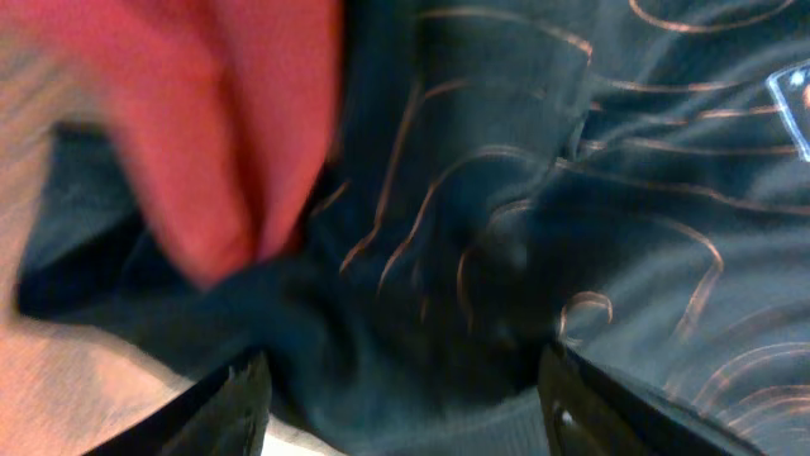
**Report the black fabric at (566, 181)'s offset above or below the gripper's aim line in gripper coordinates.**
Shift 4.1 cm up.

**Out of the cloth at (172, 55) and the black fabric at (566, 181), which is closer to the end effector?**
Go with the black fabric.

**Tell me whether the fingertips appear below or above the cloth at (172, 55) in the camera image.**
The fingertips appear below the cloth at (172, 55) in the camera image.

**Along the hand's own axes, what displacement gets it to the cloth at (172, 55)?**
Move 4.7 cm left, 6.8 cm up and 1.8 cm forward.

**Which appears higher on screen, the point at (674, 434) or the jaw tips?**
The jaw tips are higher in the shot.

